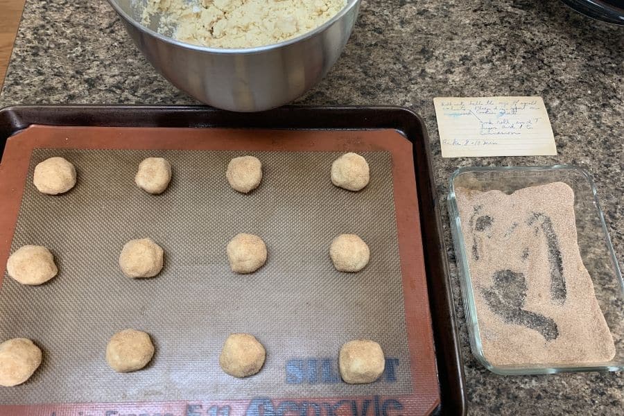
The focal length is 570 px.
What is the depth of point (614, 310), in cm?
53.3
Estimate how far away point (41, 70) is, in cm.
62.2
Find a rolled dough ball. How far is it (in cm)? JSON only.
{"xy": [31, 265], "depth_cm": 50.5}
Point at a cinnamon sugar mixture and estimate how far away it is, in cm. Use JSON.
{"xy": [532, 278], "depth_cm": 54.1}
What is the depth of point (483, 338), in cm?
51.2
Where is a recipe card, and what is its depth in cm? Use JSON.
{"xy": [493, 126], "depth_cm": 62.9}
